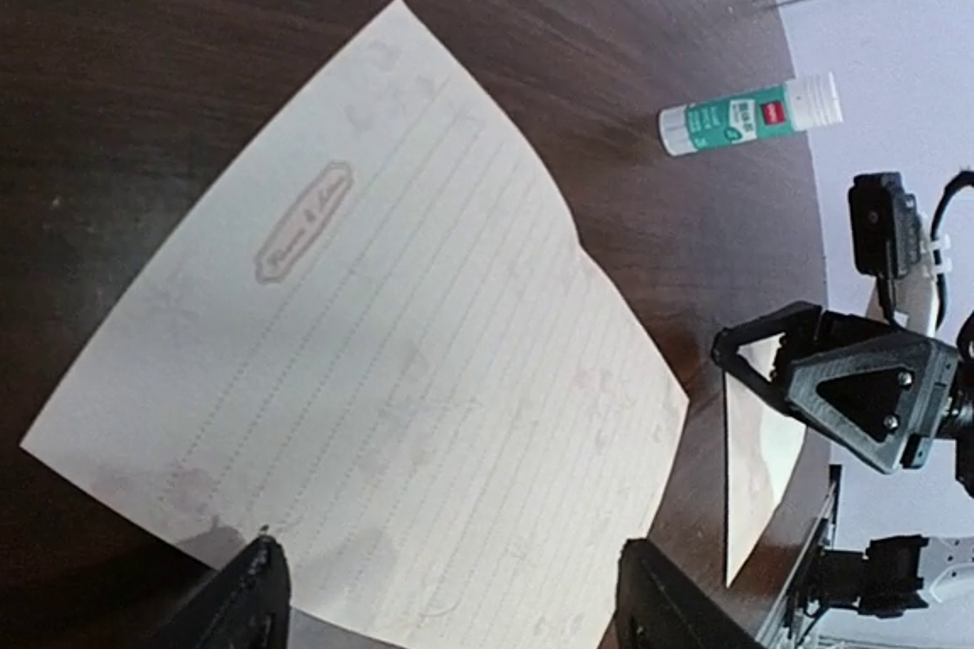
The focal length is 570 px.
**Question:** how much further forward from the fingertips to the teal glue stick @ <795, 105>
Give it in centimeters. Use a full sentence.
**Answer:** Along the gripper's pointing direction, the teal glue stick @ <795, 105> lies ahead of the fingertips by 16.2 cm.

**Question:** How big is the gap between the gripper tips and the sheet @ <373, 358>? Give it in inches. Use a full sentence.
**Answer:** The sheet @ <373, 358> lies roughly 2.1 in from the fingertips.

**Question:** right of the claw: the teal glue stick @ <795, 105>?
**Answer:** Yes.

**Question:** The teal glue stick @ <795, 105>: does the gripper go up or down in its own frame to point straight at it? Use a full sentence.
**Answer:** In the gripper's own frame, pointing straight at the teal glue stick @ <795, 105> requires the gripper to move up.

